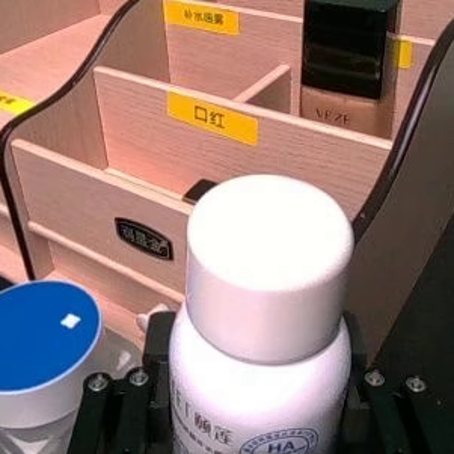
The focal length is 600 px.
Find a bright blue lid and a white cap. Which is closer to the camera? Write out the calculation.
Bright blue lid: at (33, 332), depth ≈ 21.8 cm
White cap: at (270, 239), depth ≈ 11.8 cm
Comparison: 11.8 < 21.8
Closer to the camera: white cap
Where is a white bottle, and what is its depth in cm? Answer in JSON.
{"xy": [261, 340], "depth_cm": 11.6}
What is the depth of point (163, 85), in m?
0.282
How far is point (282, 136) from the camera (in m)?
0.251
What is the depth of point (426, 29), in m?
0.309
